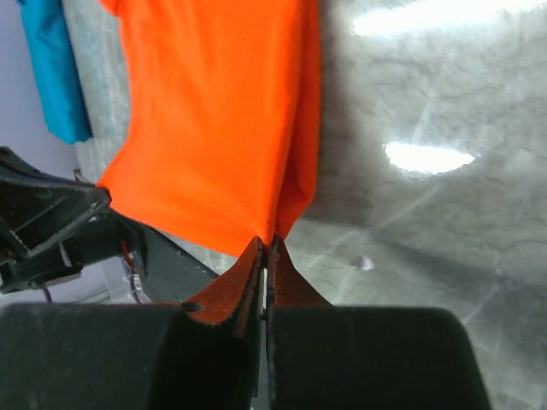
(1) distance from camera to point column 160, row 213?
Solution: around 25.4cm
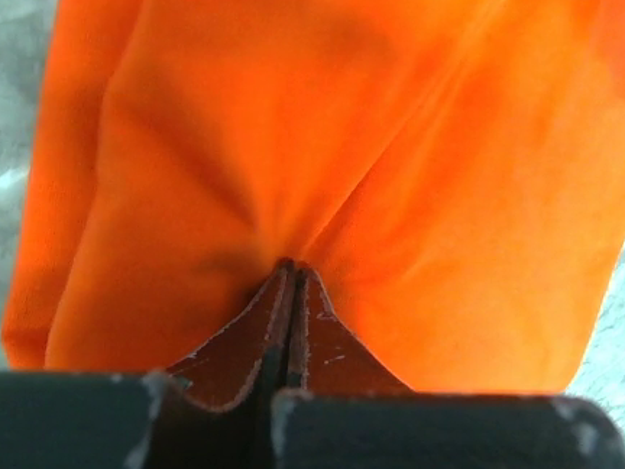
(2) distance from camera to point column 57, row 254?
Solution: around 12.0cm
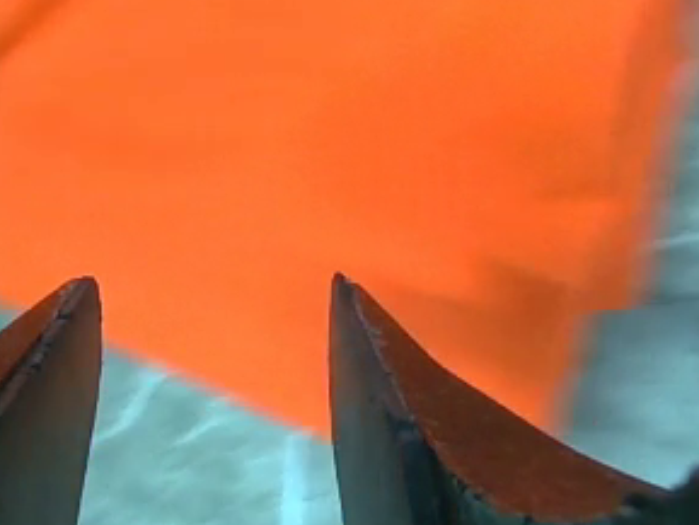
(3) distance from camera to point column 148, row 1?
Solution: around 19.5cm
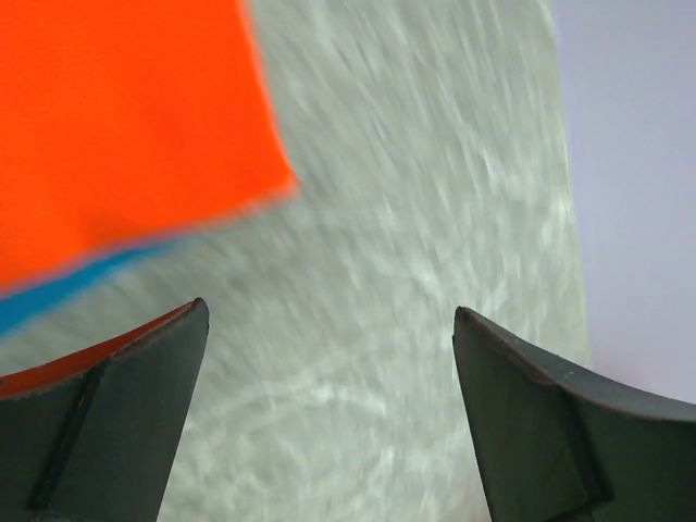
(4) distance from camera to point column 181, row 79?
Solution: around 25.2cm
